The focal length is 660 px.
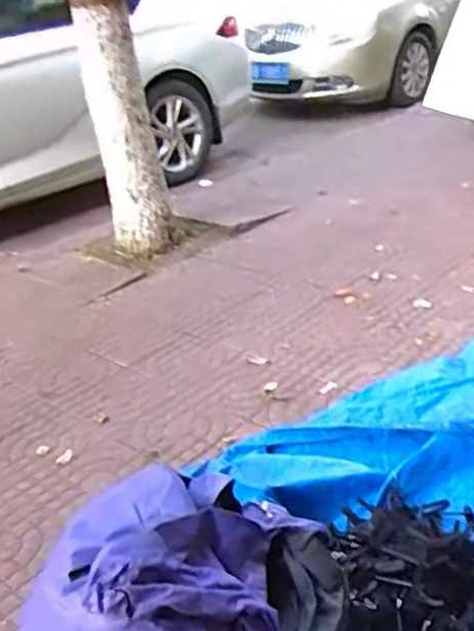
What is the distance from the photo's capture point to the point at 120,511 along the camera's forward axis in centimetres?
83.3

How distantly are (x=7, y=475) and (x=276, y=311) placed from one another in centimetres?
103.4

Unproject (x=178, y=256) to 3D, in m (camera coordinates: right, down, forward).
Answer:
(-0.255, -0.258, 2.912)

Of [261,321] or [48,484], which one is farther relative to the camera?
[261,321]

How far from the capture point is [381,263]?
2589 millimetres

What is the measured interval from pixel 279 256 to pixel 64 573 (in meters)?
2.068

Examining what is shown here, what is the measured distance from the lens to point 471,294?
7.441 ft

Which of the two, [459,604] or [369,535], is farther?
[369,535]

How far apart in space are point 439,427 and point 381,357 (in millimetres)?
465

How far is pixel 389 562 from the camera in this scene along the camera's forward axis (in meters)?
1.114

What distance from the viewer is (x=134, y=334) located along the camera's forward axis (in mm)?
2299

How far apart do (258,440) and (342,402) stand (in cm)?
26.3

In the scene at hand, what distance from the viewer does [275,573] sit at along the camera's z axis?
85.6 centimetres

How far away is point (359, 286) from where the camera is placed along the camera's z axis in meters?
2.435

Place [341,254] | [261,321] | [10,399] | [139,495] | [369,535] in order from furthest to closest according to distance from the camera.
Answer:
1. [341,254]
2. [261,321]
3. [10,399]
4. [369,535]
5. [139,495]

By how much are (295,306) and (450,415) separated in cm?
87.7

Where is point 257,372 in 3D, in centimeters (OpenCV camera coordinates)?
(6.3, 17.1, 196.5)

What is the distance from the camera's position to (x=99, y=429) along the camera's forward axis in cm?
179.5

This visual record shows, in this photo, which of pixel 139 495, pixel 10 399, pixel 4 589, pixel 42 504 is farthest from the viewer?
pixel 10 399

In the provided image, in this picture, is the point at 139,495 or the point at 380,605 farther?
the point at 380,605

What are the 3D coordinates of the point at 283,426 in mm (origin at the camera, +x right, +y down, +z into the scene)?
(116, 278, 1638)

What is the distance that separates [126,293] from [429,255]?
122.9 cm

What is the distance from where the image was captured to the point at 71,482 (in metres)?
1.625
